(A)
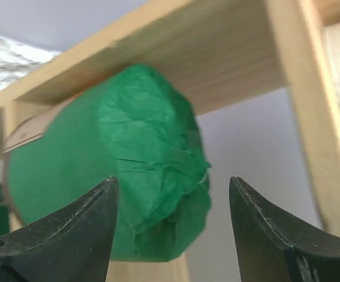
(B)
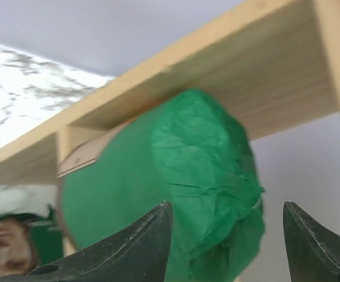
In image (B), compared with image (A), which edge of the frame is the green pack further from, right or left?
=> Left.
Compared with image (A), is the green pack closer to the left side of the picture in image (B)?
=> No.
